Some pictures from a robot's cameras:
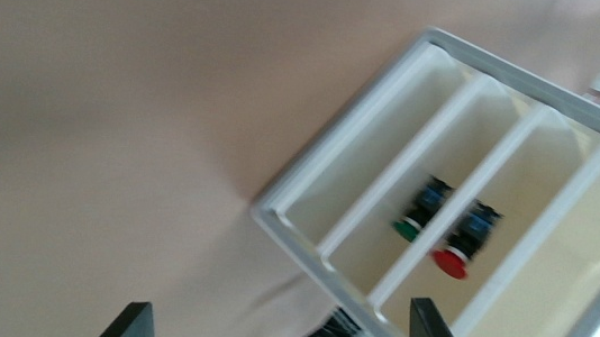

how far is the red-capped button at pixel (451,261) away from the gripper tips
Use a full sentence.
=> From the fingertips, the distance to the red-capped button at pixel (451,261) comes to 31.5 cm.
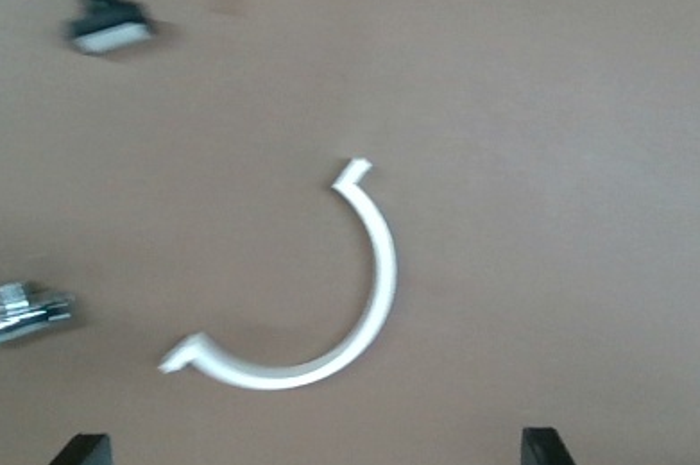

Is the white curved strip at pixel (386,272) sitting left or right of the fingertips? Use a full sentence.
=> To reach the white curved strip at pixel (386,272), the hand has to go right.
